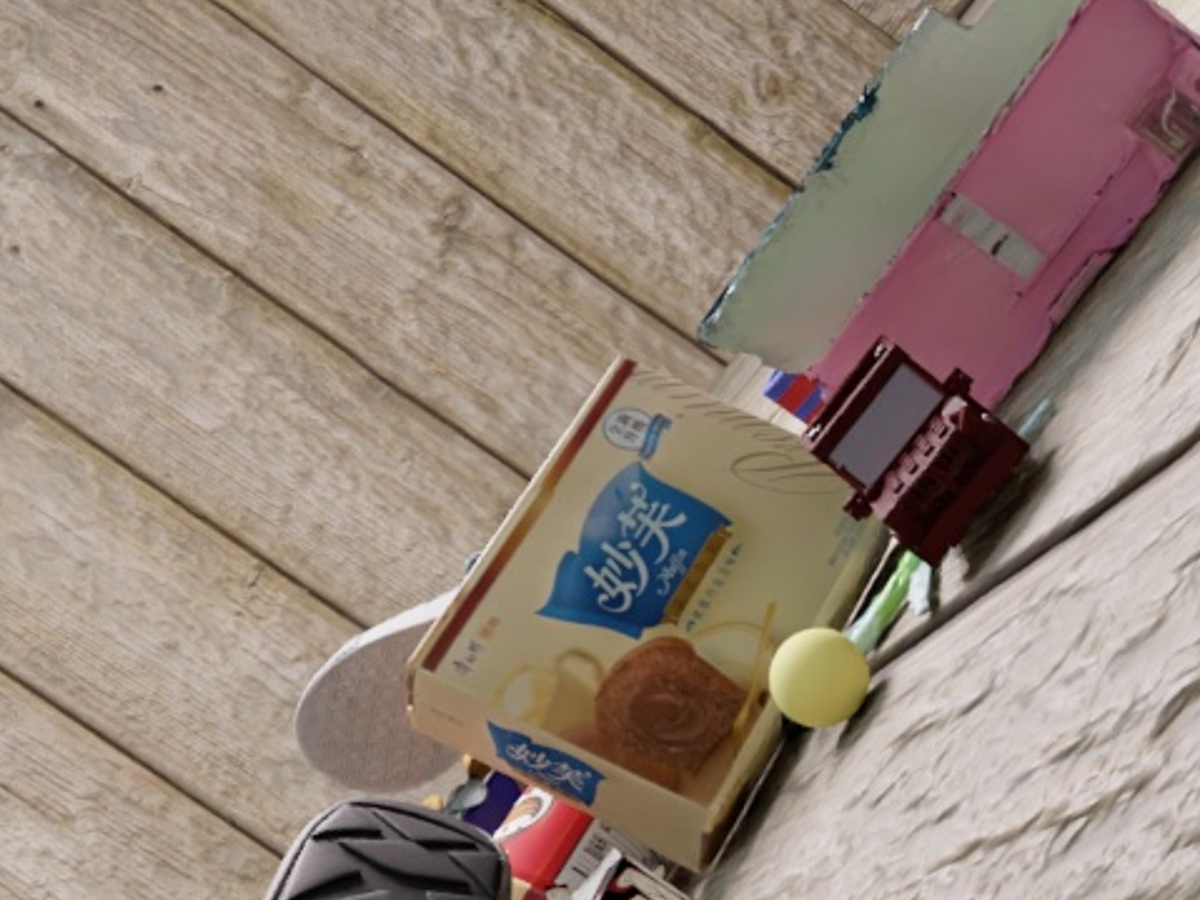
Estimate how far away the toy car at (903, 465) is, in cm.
95.6
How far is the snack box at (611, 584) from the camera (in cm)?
104.3
